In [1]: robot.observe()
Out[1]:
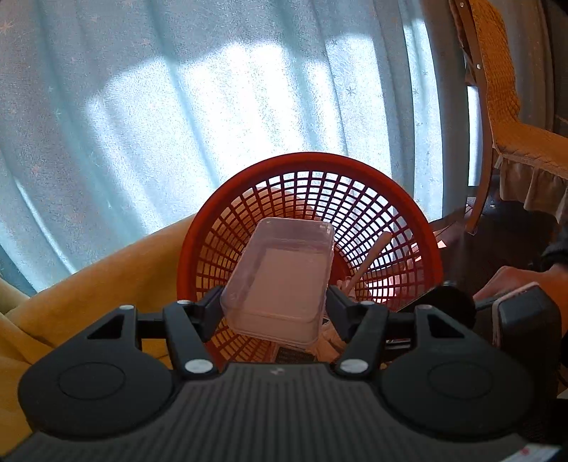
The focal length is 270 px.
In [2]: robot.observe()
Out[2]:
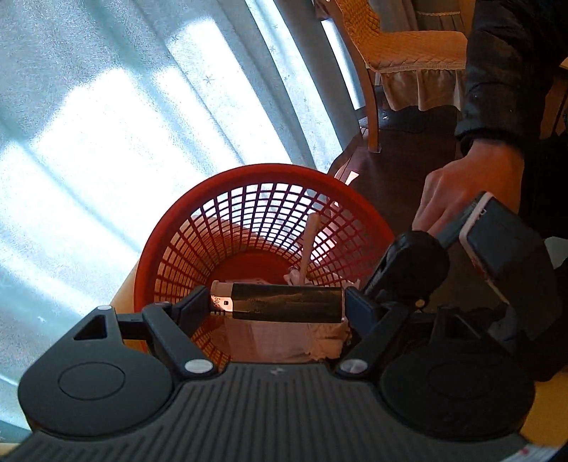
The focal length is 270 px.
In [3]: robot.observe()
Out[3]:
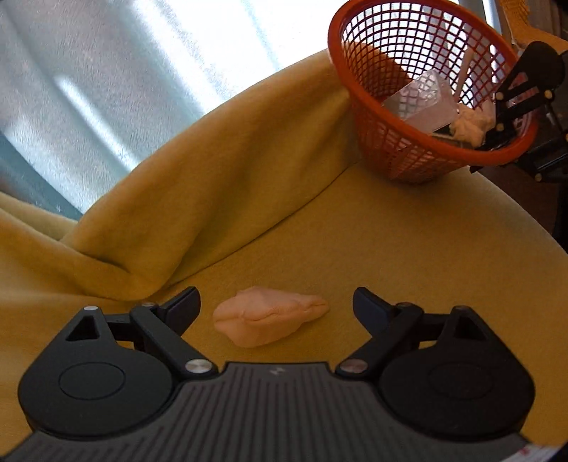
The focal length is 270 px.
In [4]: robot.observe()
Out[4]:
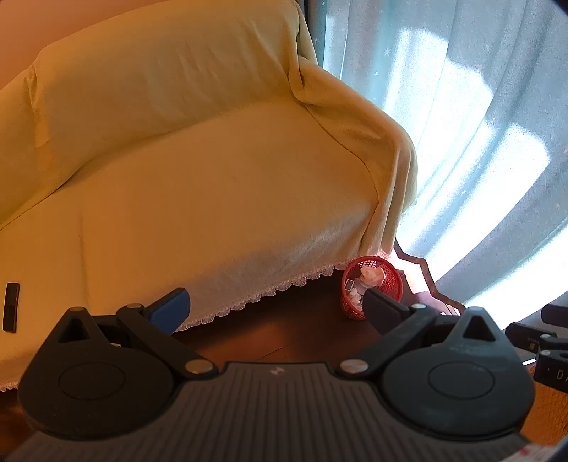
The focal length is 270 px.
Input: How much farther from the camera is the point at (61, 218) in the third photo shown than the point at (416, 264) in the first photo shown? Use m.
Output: 0.116 m
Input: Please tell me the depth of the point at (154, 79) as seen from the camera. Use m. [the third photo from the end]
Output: Roughly 0.335 m
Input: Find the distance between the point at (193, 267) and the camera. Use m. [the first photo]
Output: Roughly 0.197 m
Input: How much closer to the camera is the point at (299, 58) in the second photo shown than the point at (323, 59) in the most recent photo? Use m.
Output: 0.222 m
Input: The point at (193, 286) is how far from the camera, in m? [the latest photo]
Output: Roughly 0.588 m
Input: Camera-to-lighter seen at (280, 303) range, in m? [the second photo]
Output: Roughly 0.125 m
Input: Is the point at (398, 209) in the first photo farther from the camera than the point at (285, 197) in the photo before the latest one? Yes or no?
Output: No
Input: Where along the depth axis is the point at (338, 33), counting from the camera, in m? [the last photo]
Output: Roughly 0.733 m
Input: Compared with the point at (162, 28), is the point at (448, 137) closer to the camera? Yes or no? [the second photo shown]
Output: No
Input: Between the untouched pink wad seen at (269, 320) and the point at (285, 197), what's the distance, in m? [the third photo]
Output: Roughly 0.187 m
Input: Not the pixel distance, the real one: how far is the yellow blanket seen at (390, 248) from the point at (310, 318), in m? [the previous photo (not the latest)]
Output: Roughly 0.117 m
